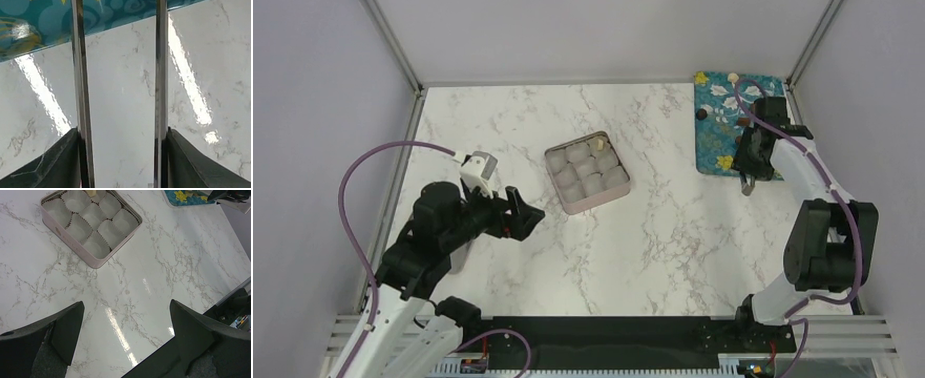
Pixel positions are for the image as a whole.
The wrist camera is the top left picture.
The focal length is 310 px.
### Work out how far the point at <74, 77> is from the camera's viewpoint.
23.3 centimeters

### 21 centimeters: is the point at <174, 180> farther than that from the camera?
nope

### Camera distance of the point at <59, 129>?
25.0 centimeters

